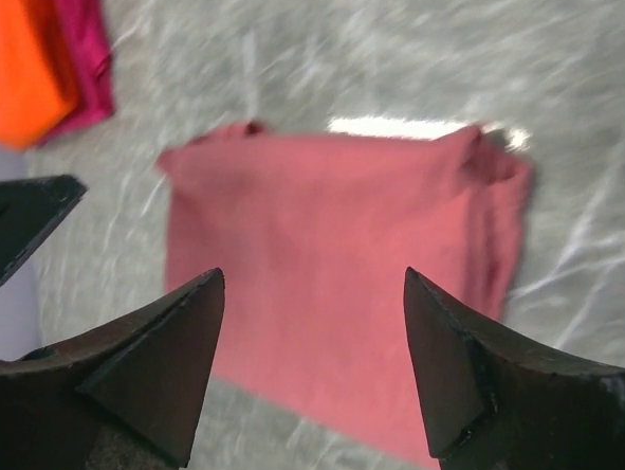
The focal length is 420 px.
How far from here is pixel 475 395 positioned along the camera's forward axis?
0.074m

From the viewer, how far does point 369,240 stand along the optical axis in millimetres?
260

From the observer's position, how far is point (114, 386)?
75 mm

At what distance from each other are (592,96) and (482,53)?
0.195 feet

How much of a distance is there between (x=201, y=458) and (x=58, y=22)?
0.476 meters

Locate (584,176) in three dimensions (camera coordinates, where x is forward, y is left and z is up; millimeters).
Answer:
(200, -135, 29)

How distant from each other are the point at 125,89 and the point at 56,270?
1.049ft

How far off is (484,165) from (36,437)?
0.694 ft

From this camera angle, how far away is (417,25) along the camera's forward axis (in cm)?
23.8

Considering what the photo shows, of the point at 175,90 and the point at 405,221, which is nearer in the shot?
the point at 405,221

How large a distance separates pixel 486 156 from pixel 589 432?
191 millimetres

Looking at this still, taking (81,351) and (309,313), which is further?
(309,313)

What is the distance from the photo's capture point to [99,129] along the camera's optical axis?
47.4cm

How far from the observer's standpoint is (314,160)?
0.265 metres

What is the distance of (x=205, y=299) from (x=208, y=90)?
275 millimetres

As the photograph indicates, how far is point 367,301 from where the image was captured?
26.7 cm

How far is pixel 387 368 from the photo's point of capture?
261mm

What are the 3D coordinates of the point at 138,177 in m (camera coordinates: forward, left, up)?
(0.441, 0.183, 0.061)

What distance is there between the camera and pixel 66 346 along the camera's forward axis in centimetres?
8.2

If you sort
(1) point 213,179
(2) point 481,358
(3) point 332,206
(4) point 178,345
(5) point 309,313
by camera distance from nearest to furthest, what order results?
1. (2) point 481,358
2. (4) point 178,345
3. (3) point 332,206
4. (5) point 309,313
5. (1) point 213,179

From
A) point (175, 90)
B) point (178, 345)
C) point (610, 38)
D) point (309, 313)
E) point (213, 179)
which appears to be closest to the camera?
point (178, 345)

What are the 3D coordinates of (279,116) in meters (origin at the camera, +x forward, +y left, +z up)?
(0.312, 0.024, 0.089)

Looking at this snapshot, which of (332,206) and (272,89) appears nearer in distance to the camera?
(332,206)
